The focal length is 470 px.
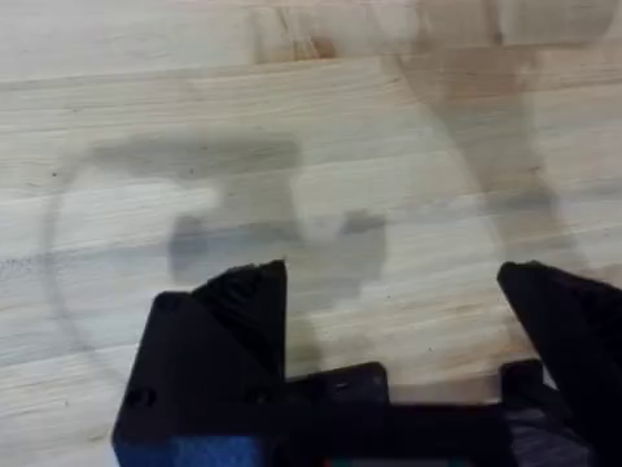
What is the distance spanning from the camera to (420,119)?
450 mm

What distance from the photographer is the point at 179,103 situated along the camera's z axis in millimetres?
397

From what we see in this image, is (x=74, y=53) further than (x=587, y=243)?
No

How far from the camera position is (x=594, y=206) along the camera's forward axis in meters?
0.506

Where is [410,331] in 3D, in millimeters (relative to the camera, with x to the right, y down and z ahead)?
(98, 97, 473)

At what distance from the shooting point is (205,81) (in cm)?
40.0

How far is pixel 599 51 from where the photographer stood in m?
0.486

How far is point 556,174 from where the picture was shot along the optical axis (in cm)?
49.1

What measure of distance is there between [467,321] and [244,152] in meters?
0.279

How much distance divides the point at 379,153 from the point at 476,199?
0.111 meters

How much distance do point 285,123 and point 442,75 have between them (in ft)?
0.513

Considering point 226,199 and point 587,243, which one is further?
point 587,243

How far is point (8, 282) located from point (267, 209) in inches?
8.90

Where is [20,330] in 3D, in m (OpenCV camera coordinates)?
(-0.246, 0.082, 0.386)

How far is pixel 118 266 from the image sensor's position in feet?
1.311

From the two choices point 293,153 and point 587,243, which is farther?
point 587,243

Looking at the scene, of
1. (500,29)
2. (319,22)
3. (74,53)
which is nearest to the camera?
(74,53)

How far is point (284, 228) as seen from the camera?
0.431 meters

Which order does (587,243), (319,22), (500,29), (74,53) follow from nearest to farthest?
(74,53) → (319,22) → (500,29) → (587,243)

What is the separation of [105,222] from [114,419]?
17.7 centimetres

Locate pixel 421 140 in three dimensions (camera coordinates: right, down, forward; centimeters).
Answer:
(10.4, -8.7, 45.2)

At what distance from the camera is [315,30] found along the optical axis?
41.7 cm

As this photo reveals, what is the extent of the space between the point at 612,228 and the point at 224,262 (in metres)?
0.407
